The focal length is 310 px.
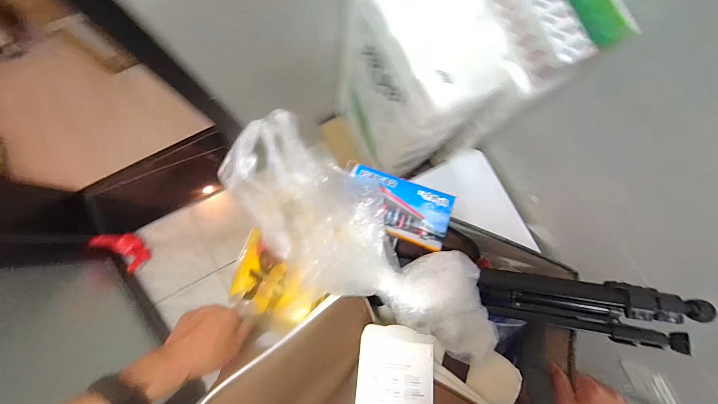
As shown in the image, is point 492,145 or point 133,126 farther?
point 133,126

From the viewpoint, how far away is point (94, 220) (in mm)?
1227

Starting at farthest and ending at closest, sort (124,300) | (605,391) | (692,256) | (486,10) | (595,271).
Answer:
(124,300)
(595,271)
(692,256)
(486,10)
(605,391)

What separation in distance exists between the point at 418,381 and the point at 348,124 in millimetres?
866

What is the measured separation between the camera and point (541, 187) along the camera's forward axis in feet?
3.099

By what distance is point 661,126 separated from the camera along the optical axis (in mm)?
577

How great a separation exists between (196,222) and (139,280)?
0.301 metres

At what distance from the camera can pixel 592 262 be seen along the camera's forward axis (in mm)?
838

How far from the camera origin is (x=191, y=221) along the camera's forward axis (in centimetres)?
133.2

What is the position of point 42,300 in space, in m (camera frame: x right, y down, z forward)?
(-1.043, 0.324, 1.014)

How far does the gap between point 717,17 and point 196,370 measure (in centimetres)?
89.9

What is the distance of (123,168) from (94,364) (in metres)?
0.769

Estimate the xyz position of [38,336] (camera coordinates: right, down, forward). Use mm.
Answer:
(-1016, 426, 978)

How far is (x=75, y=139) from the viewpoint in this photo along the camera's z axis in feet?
4.352

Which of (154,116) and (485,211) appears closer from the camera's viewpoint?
(485,211)

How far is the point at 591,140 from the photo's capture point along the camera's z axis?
0.769m

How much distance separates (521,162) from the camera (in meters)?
0.988

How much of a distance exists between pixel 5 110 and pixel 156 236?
821mm

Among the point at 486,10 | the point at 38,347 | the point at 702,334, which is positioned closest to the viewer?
the point at 486,10

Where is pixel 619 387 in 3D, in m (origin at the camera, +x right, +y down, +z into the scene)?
(0.774, 0.551, 0.915)

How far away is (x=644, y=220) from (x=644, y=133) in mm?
188

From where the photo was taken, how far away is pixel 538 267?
547mm

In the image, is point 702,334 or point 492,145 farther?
point 492,145
